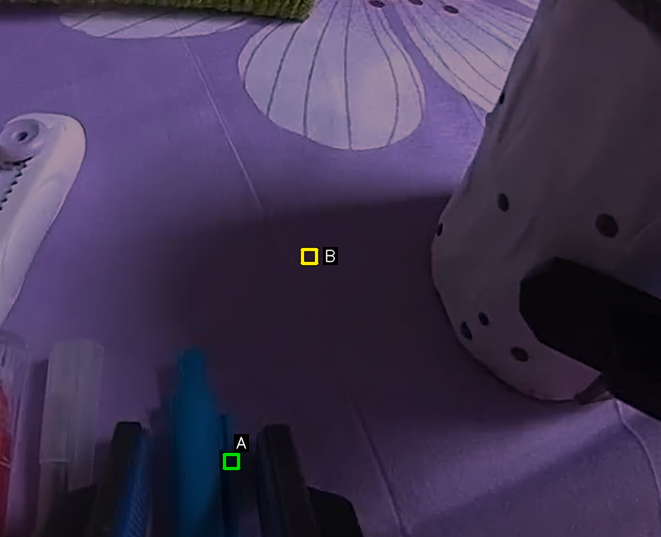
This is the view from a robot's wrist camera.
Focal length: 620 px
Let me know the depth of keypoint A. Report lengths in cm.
12.4 centimeters
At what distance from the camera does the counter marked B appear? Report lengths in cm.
15.9 centimeters
